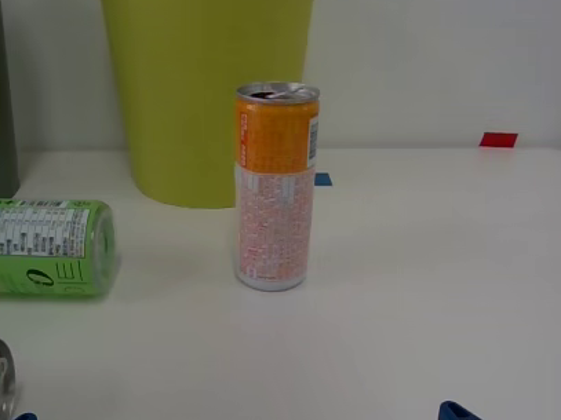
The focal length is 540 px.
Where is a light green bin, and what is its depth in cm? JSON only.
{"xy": [179, 19], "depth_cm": 41.3}
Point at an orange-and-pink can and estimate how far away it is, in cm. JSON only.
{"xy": [276, 135], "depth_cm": 32.2}
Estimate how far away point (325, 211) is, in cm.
50.2
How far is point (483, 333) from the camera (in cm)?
34.3
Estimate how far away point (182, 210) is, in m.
0.50
